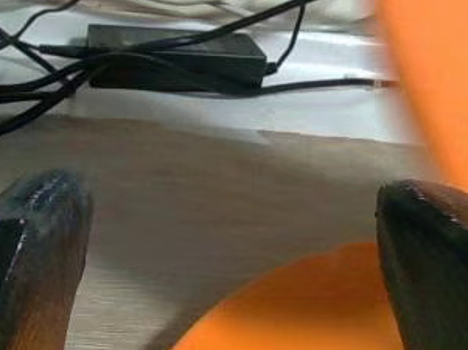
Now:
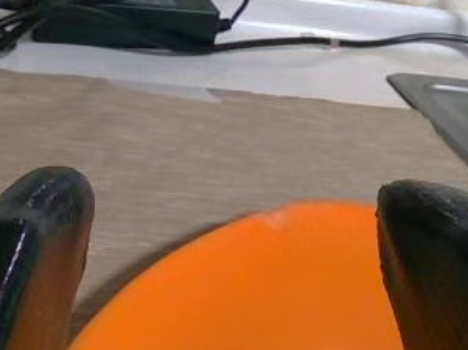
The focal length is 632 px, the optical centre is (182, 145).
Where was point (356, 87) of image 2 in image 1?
[401, 127]
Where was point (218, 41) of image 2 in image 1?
[265, 84]
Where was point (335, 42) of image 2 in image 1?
[377, 83]
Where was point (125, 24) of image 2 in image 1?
[177, 69]
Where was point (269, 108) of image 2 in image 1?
[318, 148]
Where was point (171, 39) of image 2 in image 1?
[221, 83]
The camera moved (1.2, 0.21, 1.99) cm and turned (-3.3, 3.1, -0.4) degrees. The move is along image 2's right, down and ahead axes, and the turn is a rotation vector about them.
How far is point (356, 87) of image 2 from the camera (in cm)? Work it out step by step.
Match in image 1: (401, 127)
Lens distortion: small
Without the rotation = (401, 127) rotated by (3.3, -3.1, 0.4) degrees = (364, 92)
Shift in x = 364 − 356 = 8 px, too small to triangulate
Depth ≈ 46.2 cm
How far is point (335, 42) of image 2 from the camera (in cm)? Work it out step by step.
Match in image 1: (377, 83)
Lens distortion: small
Without the rotation = (377, 83) rotated by (3.3, -3.1, 0.4) degrees = (342, 48)
Shift in x = 342 − 335 = 7 px, too small to triangulate
Depth ≈ 51.8 cm
